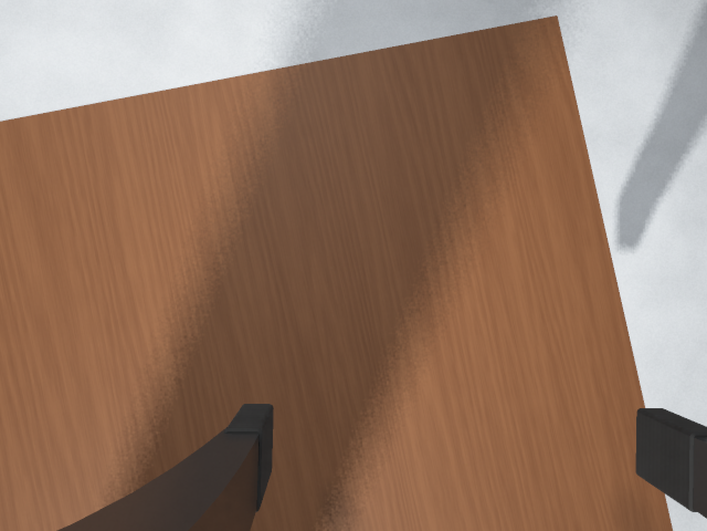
[request] I want to know how far the spot at pixel x=152, y=212 is from the camera. I need it in cm. Return JSON.
[reply] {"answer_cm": 16.6}
[request] what is distance of the spot at pixel x=213, y=45 to the camera
I need it in cm. Return JSON.
[reply] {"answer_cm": 16.8}
[request] Quick one: depth of the spot at pixel x=73, y=72? I need it in cm. Return JSON.
[reply] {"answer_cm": 16.6}
[request] Estimate how far the spot at pixel x=319, y=228 lies from the spot at pixel x=32, y=118 in the physical scene. I need it in cm. Return JSON.
[reply] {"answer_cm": 12.4}
[request] If I'm looking through this camera, how far away is the spot at pixel x=32, y=118? I need it in cm. Return JSON.
[reply] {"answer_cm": 16.5}
[request] Range to the spot at pixel x=319, y=228? I need it in cm. Return JSON.
[reply] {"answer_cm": 16.8}
[request] Estimate depth: the spot at pixel x=508, y=132. I need it in cm. Return JSON.
[reply] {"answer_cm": 17.2}
[request] Depth estimate for the spot at pixel x=22, y=434, please. I need it in cm. Return JSON.
[reply] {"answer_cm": 16.1}
